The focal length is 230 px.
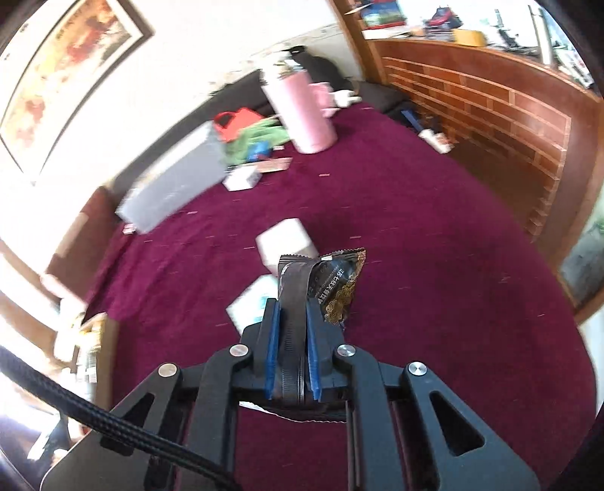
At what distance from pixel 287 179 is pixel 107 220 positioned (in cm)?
174.7

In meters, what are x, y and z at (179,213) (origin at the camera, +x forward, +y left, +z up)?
(0.477, 0.247, 0.079)

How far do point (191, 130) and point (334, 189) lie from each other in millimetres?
1349

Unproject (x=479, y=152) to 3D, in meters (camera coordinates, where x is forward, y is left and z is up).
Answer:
(0.533, -0.632, 0.321)

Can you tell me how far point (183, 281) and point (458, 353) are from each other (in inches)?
13.76

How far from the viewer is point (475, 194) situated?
0.190 metres

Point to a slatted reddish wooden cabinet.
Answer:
(472,98)

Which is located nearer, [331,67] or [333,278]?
[333,278]

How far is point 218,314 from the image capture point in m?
0.256

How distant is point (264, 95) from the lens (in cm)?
120.3

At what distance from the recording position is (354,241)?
234mm

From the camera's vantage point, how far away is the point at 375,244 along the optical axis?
0.220 m

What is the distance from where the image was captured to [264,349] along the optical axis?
0.268 feet

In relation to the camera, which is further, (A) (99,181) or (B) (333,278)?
(A) (99,181)

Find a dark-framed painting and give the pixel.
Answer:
[64, 57]

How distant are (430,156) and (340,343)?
28.1 cm

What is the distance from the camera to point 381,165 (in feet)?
0.919

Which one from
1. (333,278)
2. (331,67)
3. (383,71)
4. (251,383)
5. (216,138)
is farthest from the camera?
(331,67)

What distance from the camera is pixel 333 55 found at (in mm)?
1176
